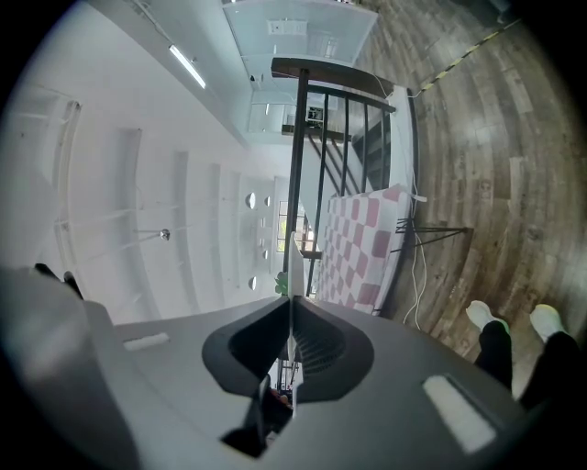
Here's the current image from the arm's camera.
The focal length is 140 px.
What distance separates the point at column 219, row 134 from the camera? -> 209.4 centimeters
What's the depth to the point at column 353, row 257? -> 55.1 centimeters
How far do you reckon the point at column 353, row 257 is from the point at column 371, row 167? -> 228.7 centimeters
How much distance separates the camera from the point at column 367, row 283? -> 44.4 centimeters
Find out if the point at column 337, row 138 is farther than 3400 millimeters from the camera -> No
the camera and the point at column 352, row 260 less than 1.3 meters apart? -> Yes
